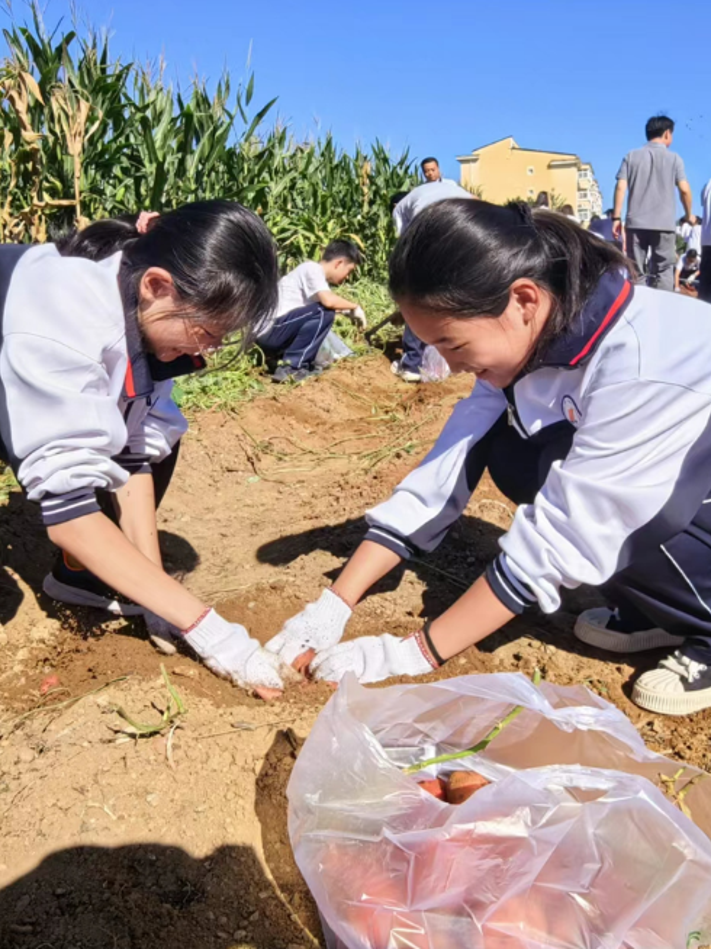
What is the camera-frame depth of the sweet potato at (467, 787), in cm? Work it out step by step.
Edges: (446, 784), (488, 784)
Physical size across the line of sight: about 6.9 cm
Size in the image = 488 - 446 = 42 px
Focal length: about 840 px
Depth = focal length * physical size / size in the image = 840 * 6.9 / 42 = 138.0 cm
